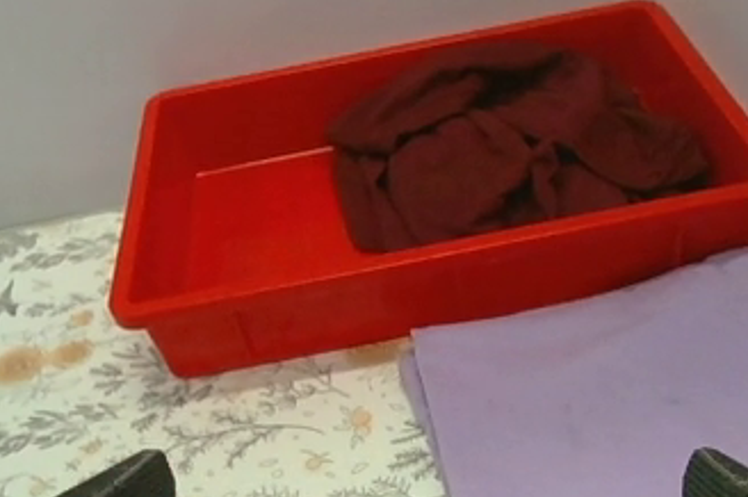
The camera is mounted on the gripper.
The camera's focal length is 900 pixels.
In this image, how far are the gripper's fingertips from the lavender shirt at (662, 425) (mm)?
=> Approx. 377 mm
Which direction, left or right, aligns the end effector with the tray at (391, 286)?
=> Left
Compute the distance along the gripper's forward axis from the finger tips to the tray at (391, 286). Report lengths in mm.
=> Approx. 318 mm
